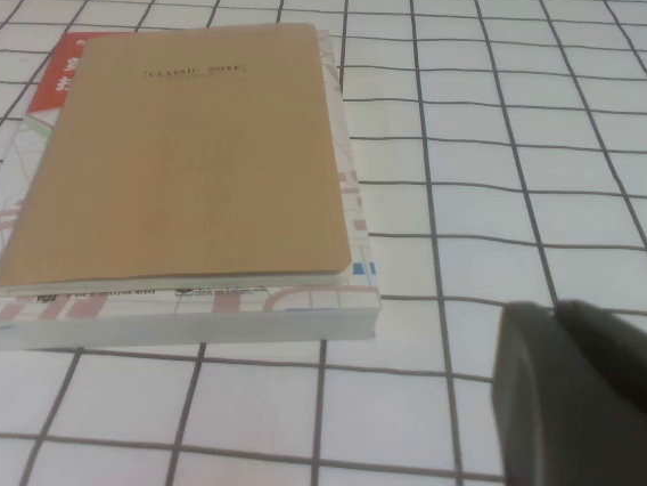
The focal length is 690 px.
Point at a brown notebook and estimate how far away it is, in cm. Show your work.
Position in the image: (187, 175)
Edge pixels: (41, 164), (333, 152)
Span in pixels = sqrt((333 - 41)^2 + (164 - 152)^2) = 292 px
Physical span: about 14.2 cm
Distance = focal length * physical span / span in pixels = 690 * 14.2 / 292 = 33.6 cm
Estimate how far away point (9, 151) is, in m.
0.35
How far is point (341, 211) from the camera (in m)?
0.30
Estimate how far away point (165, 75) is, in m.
0.39
